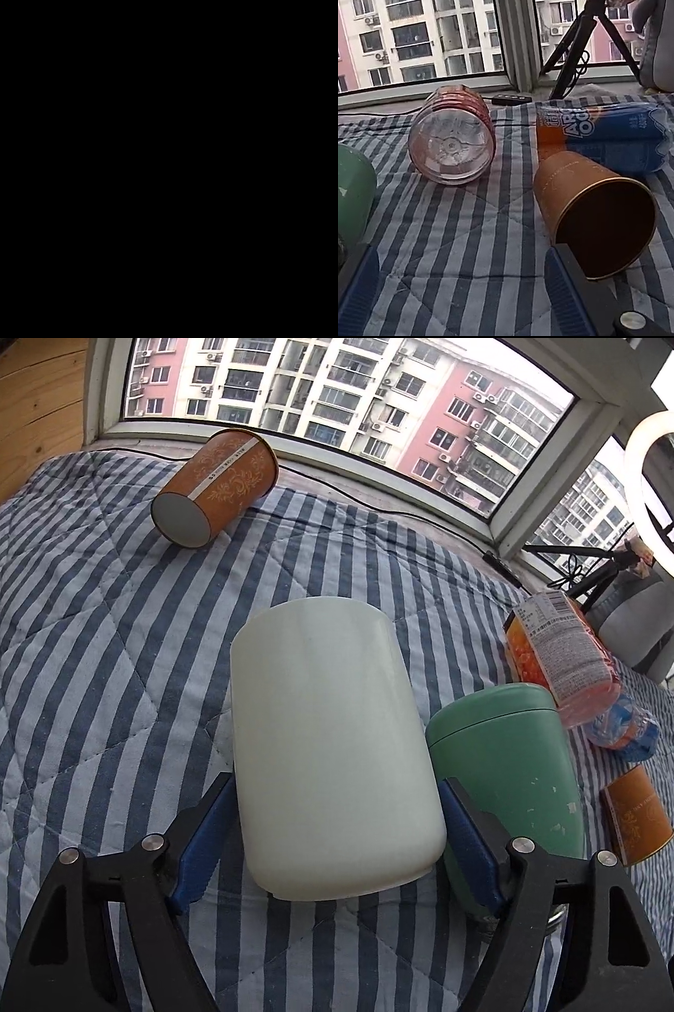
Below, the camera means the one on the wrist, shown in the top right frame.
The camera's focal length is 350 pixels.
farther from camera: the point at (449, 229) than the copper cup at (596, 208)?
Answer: Yes.
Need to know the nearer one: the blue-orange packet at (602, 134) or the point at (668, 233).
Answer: The point at (668, 233) sits closer.
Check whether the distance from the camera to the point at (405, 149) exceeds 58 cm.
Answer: No.
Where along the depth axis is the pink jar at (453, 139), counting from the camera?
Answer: It's about 33.2 cm away.
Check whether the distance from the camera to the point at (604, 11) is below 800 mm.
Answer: Yes.
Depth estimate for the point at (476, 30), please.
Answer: That's 63.2 cm.
